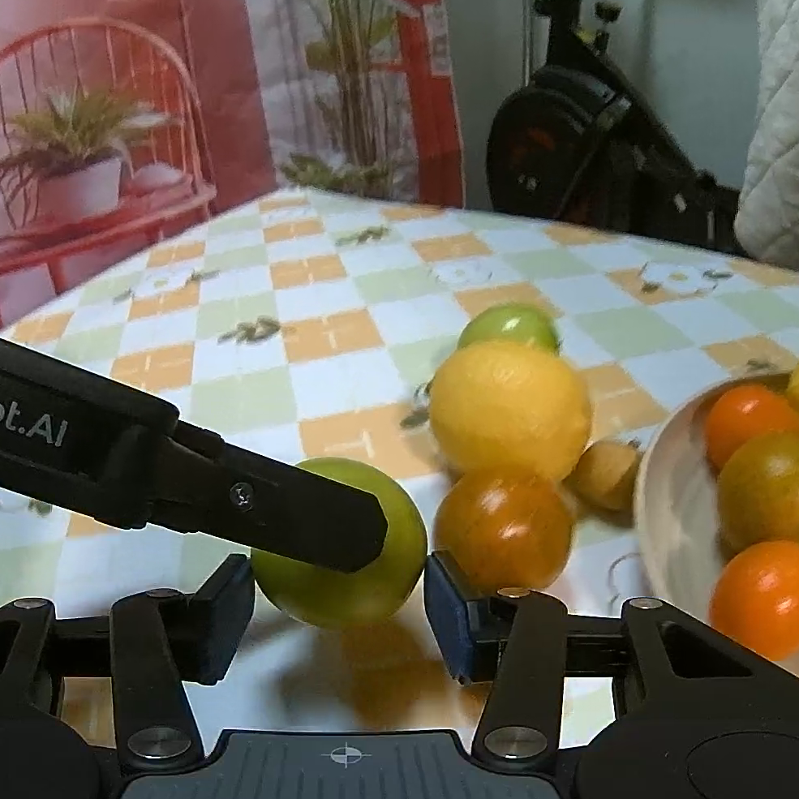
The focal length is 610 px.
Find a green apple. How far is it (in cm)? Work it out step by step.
Location: (521, 323)
Edges: (468, 323), (556, 329)
Size in the image = sqrt((556 - 468)^2 + (329 - 323)^2) = 88 px
Physical size ≈ 3.9 cm
Distance = focal length * physical size / size in the image = 610 * 3.9 / 88 = 27.0 cm
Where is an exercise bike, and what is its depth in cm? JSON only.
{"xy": [580, 147], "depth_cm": 108.5}
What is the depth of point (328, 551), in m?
0.127
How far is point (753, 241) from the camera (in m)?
0.650
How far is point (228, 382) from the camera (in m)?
0.329
